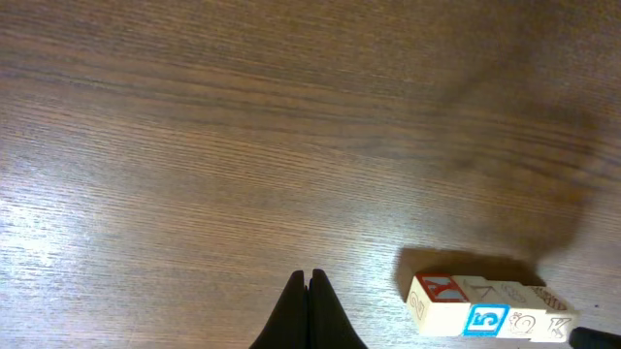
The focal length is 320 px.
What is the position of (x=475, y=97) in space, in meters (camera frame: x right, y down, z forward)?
(0.102, -0.048, 0.194)

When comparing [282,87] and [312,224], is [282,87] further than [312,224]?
No

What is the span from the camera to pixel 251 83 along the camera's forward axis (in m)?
0.177

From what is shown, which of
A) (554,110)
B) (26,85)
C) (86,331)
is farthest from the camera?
(86,331)

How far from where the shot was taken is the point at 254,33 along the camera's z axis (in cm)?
16.8

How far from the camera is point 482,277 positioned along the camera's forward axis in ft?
0.814

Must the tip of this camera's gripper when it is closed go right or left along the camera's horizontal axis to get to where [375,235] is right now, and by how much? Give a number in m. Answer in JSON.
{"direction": "right", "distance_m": 0.046}

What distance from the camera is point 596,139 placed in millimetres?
214

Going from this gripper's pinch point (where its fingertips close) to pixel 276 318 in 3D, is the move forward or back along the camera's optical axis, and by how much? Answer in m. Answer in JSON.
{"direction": "back", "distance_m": 0.028}

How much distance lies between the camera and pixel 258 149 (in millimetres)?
191

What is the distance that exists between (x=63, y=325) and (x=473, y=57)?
326 mm

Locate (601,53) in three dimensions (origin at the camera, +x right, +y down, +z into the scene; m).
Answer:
(0.179, -0.075, 0.192)

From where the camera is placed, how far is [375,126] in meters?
0.194

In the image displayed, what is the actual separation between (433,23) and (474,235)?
15.1 centimetres

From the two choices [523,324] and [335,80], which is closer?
[335,80]

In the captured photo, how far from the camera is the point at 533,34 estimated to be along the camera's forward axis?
7.23 inches

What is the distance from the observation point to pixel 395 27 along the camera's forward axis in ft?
0.572

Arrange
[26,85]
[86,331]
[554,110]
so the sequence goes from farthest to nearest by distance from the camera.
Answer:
[86,331], [554,110], [26,85]

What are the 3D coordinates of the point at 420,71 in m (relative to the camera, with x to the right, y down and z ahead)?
(0.064, -0.061, 0.184)

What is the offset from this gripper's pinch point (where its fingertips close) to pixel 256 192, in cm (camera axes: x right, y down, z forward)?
(-3.4, -2.3, 10.6)

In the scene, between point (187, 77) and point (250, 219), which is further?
point (250, 219)

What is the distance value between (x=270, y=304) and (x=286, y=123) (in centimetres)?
13.7

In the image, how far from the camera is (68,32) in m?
0.158

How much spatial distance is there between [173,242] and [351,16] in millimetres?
177

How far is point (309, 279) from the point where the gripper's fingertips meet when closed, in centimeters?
14.1

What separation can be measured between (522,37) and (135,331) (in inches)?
12.76

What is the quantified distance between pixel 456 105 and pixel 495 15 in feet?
0.173
